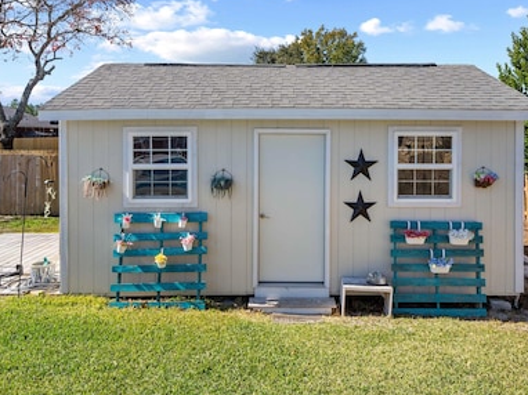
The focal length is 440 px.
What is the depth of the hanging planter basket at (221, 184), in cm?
555.1
